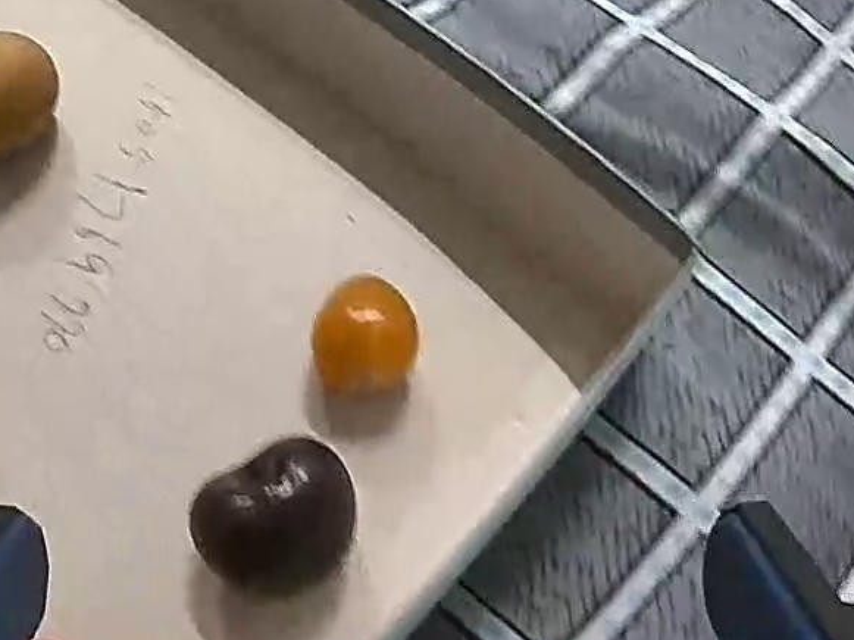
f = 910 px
the dark fruit at (275, 518) - width:
2.8 cm
point-to-point distance the dark fruit at (275, 518)–the shallow white tray at (266, 134):
8.5 cm
front-most of the dark fruit at (275, 518), the shallow white tray:
the dark fruit
